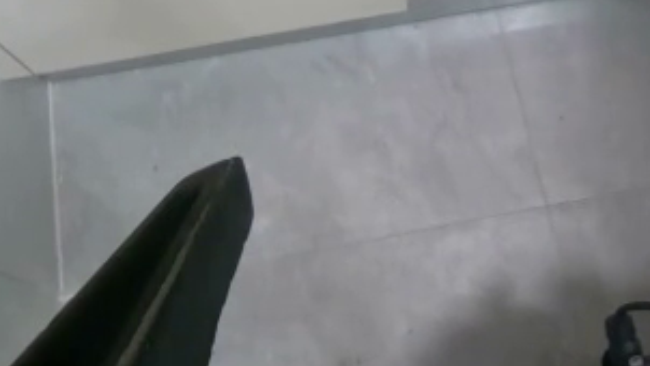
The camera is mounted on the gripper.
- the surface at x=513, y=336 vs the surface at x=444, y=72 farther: surface at x=444, y=72
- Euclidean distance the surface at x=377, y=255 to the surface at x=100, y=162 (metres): 0.34
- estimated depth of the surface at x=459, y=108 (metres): 0.86
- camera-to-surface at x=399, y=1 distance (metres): 0.77
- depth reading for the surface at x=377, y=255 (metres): 0.81
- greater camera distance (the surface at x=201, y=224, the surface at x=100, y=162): surface at x=100, y=162
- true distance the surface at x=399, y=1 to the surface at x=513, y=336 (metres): 0.39
